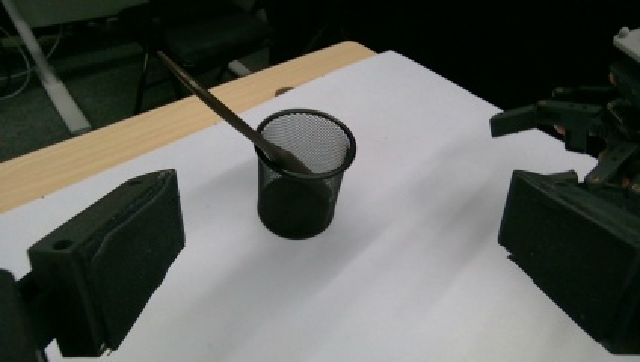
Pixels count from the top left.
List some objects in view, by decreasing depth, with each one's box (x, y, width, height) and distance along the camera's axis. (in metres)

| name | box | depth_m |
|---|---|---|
| black chair | [119, 0, 154, 113] | 1.003 |
| black mesh pen holder | [255, 109, 101, 131] | 0.293 |
| brown spatula | [158, 51, 156, 124] | 0.248 |

